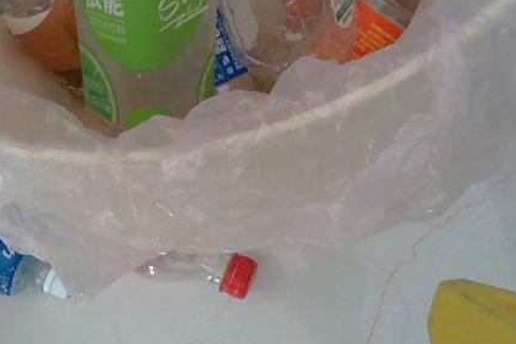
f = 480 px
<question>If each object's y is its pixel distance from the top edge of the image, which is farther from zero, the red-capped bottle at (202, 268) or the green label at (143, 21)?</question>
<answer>The red-capped bottle.</answer>
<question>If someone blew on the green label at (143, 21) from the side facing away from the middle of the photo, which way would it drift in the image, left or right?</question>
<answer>Right.</answer>
